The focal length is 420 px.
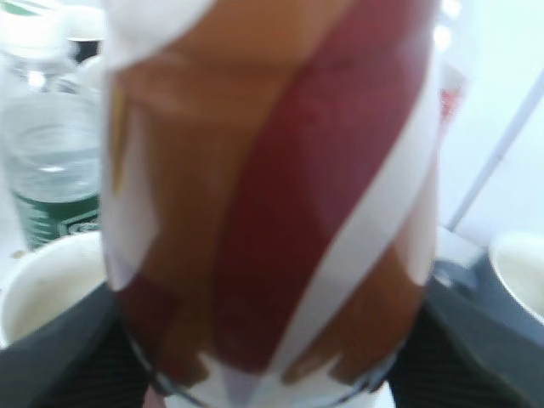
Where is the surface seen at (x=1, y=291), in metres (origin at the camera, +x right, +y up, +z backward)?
(-0.113, -0.043, -0.174)

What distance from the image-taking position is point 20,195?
228 mm

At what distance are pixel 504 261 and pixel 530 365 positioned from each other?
0.785 ft

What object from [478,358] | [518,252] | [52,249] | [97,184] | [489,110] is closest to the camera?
[478,358]

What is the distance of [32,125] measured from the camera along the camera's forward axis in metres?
0.215

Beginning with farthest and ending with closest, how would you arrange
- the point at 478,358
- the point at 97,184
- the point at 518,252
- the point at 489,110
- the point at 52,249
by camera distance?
the point at 489,110 → the point at 518,252 → the point at 97,184 → the point at 52,249 → the point at 478,358

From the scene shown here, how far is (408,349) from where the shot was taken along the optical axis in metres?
0.092

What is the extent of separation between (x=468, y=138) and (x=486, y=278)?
13.7 centimetres

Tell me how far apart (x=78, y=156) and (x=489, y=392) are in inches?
8.41

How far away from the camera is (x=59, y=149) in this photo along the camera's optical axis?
217 mm

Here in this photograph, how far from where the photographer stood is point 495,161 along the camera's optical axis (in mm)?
349

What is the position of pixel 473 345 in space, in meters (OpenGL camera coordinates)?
(0.033, -0.026, -0.070)

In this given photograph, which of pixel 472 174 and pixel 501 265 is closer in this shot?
pixel 501 265

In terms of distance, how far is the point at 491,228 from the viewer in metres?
0.380

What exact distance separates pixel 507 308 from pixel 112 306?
234mm

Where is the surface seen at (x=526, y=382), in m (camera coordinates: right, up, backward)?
(0.037, -0.028, -0.061)

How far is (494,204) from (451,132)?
7.6 centimetres

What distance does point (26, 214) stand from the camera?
23.8 cm

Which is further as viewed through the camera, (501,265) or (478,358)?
(501,265)

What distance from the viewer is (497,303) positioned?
0.248m

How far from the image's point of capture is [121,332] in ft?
0.279

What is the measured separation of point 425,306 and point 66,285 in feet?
0.611

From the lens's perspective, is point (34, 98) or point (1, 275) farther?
point (1, 275)
